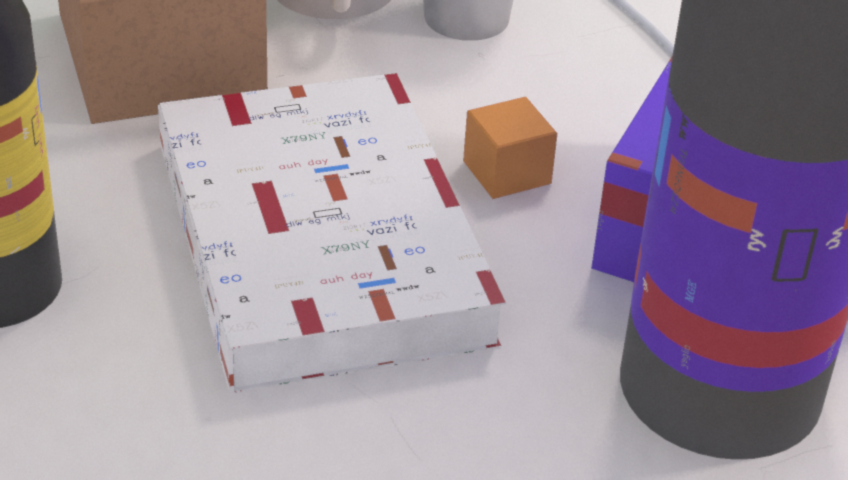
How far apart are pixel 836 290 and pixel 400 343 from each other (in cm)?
18.8

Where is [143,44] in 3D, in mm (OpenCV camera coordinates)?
(-138, -96, 840)

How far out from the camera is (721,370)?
0.68m

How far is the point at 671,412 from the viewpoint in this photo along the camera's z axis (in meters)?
0.70

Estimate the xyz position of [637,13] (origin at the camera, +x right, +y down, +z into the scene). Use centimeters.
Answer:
(12.0, -12.7, 95.5)

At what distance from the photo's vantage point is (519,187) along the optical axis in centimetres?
83.2

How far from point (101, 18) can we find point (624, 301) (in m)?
0.28

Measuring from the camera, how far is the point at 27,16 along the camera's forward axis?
2.232 feet

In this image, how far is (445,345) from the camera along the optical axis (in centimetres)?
74.3

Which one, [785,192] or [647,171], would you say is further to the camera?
[647,171]

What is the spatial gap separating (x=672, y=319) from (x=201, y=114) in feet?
0.89

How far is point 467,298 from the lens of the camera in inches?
28.91

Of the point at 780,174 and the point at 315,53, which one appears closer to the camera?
the point at 780,174

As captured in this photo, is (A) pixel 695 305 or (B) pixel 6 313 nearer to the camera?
(A) pixel 695 305

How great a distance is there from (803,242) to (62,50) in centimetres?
44.7

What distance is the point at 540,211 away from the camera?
0.82 metres

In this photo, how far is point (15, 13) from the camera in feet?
2.20
